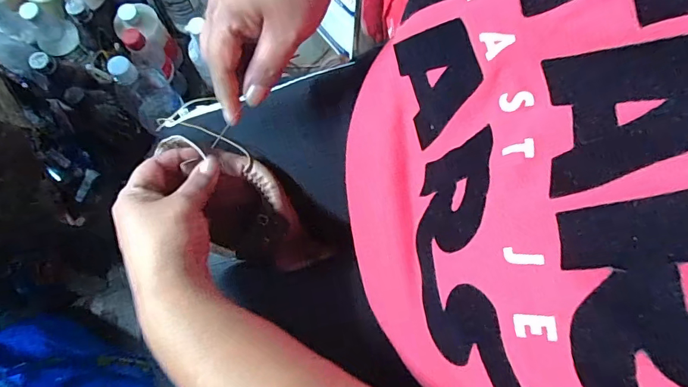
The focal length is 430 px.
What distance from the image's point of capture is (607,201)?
0.434ft

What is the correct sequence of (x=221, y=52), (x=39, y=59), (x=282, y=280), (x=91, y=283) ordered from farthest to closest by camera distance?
1. (x=91, y=283)
2. (x=39, y=59)
3. (x=282, y=280)
4. (x=221, y=52)

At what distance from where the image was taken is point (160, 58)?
73.7 centimetres

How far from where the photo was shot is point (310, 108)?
381 millimetres

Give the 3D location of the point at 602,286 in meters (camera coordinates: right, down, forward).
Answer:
(0.076, 0.028, 0.127)

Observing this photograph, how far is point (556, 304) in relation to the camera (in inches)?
5.30

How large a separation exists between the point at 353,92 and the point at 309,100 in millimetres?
44

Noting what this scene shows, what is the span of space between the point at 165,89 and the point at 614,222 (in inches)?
26.80

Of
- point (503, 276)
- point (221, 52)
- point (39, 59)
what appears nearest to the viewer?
point (503, 276)

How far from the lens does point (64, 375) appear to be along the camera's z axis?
1.821ft

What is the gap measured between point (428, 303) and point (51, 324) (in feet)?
2.371

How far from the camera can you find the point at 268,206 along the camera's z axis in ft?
1.192

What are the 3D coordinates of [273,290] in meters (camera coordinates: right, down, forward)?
(-0.063, 0.087, 0.383)

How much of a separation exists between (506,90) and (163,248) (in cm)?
21.9

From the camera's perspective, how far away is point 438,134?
0.683ft

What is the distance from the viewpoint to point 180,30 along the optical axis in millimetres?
846

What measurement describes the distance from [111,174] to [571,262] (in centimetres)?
79.0

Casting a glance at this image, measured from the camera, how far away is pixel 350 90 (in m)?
0.374

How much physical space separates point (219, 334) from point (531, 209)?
0.602 ft

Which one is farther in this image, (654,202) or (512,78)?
(512,78)

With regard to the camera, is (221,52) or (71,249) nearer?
(221,52)

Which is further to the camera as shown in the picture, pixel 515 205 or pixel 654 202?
pixel 515 205

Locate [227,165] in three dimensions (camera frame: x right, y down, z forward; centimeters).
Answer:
(-9.6, -2.3, 35.2)
